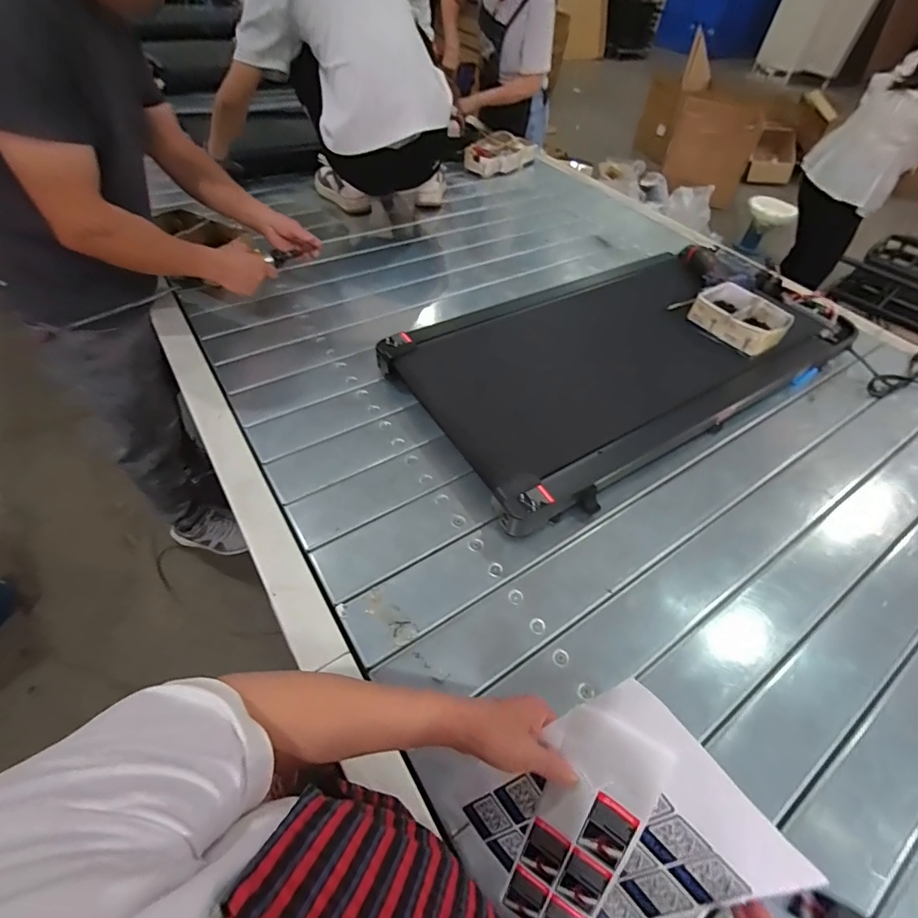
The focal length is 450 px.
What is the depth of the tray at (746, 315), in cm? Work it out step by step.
Endpoints: (698, 294), (781, 340)
True span ≈ 21.1 cm
Apparent span = √((781 - 698)² + (340 - 294)²) = 95 px
Distance from the camera = focal length × true span / apparent span = 450 × 21.1 / 95 = 99.9 cm
